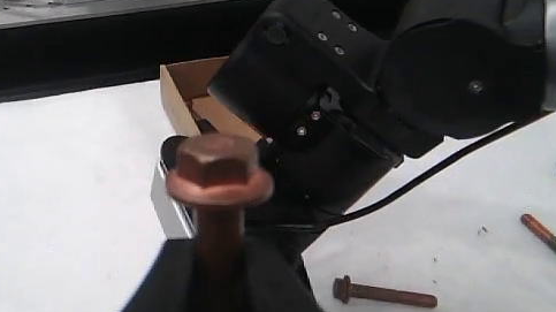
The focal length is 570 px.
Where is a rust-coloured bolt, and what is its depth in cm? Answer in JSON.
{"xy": [344, 289], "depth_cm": 40.8}
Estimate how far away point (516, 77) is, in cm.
23.7
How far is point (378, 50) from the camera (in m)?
0.283
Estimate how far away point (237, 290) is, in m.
0.104
